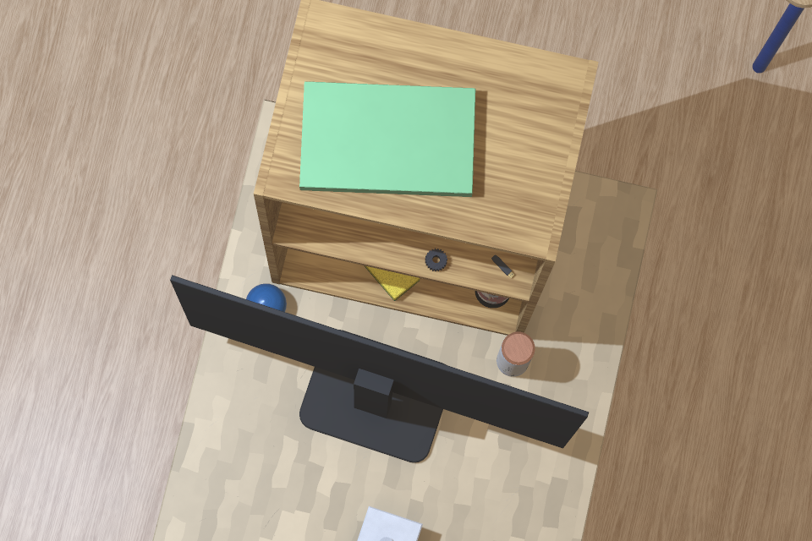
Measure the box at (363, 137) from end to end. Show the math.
Physical size: about 23.1 cm
Opposite edges: (302, 135), (473, 142)
Apparent size = sqrt((473 - 302)^2 + (142 - 135)^2) = 171 px
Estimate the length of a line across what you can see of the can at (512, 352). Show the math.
Physical size: about 5.0 cm
Opposite edges: (501, 347), (530, 360)
Apparent size = sqrt((530 - 501)^2 + (360 - 347)^2) = 32 px
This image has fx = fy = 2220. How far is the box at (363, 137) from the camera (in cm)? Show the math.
Distance = focal length * physical size / apparent size = 2220 * 23.1 / 171 = 299.9 cm
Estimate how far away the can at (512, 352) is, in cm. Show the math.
Distance = focal length * physical size / apparent size = 2220 * 5.0 / 32 = 346.9 cm
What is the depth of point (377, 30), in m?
3.049
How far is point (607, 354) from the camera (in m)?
3.618
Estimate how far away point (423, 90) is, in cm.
301.1
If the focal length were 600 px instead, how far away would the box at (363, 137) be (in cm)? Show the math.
Distance = focal length * physical size / apparent size = 600 * 23.1 / 171 = 81.1 cm
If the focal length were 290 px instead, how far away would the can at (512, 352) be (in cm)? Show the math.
Distance = focal length * physical size / apparent size = 290 * 5.0 / 32 = 45.3 cm
